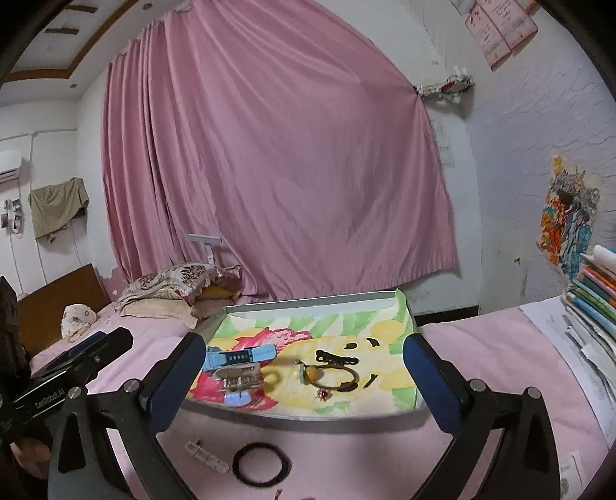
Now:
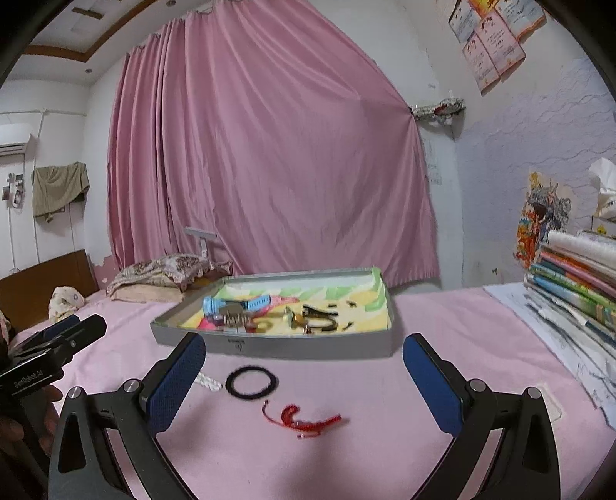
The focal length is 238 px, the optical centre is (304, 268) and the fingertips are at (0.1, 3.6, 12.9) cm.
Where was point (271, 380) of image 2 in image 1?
[283, 464]
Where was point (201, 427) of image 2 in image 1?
out of view
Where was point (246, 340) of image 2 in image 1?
[250, 416]
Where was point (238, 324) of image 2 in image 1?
[241, 388]
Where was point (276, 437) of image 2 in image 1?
out of view
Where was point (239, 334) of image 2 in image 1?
[241, 408]
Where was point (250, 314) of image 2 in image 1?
[255, 367]
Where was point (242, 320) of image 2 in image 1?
[244, 382]
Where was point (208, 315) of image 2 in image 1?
[208, 371]
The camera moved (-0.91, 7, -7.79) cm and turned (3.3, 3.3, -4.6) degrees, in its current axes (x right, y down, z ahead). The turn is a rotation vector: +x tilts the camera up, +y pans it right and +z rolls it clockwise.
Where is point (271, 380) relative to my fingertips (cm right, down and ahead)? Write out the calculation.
In image 1: (283, 464)
Lens distortion: too large to triangulate
Depth by eye ≈ 22.7 cm
Right of the camera ≈ -3.5 cm
Down from the camera ≈ 11.7 cm
From the fingertips = (right, down, depth) − fingertips = (-3.5, 11.7, 22.7) − (0.1, 3.6, 12.9) = (-3.6, 8.1, 9.8) cm
Between the fingers? no
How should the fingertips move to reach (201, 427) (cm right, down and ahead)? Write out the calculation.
In image 1: out of view, so can't triangulate
Depth by eye ≈ 16.4 cm
Right of the camera ≈ -9.4 cm
Down from the camera ≈ 14.5 cm
From the fingertips = (right, down, depth) − fingertips = (-9.4, 14.5, 16.4) − (0.1, 3.6, 12.9) = (-9.5, 10.9, 3.5) cm
Between the fingers? no
